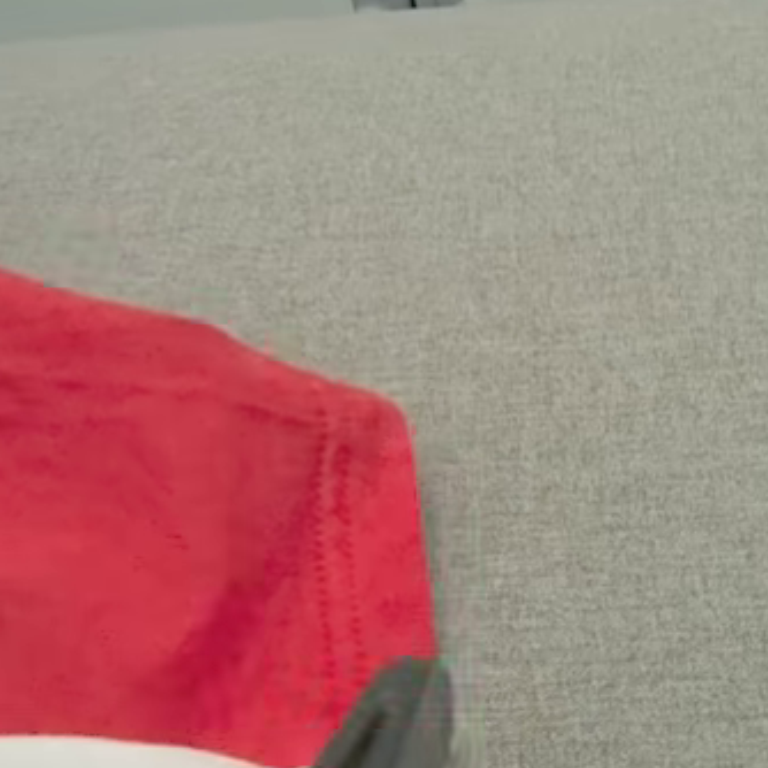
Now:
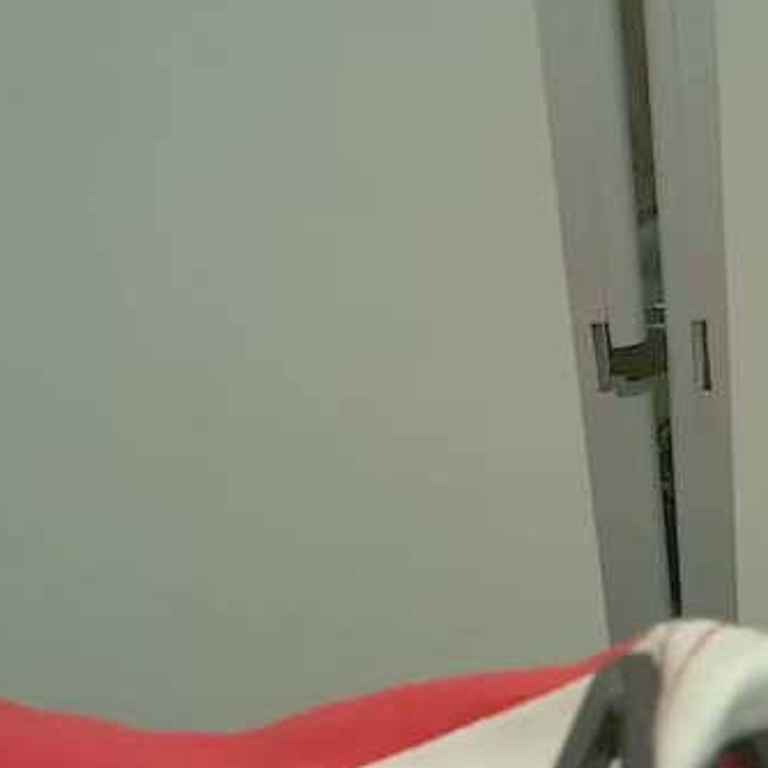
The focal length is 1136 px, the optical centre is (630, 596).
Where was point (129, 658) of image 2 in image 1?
out of view
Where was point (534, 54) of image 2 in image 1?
out of view
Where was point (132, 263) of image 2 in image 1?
out of view
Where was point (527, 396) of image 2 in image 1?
out of view
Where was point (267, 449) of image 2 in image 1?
out of view
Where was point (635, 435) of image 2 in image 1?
out of view
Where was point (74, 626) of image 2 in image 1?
out of view
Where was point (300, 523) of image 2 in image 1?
out of view
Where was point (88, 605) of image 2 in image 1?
out of view
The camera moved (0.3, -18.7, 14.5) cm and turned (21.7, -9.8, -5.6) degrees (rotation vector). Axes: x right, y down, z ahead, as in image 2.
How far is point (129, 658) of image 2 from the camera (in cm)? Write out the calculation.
Same point in image 1: out of view, so can't triangulate
Estimated depth ~ 70.9 cm
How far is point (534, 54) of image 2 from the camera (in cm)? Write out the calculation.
Same point in image 1: out of view, so can't triangulate
Estimated depth ~ 52.2 cm
